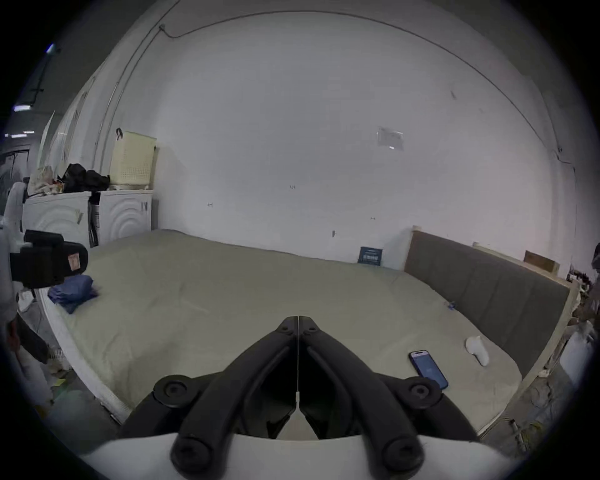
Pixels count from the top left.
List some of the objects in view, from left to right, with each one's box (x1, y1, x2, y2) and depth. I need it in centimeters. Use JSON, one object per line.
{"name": "dark blue book", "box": [358, 247, 382, 266], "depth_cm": 127.9}
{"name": "smartphone", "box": [409, 350, 448, 390], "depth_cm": 32.6}

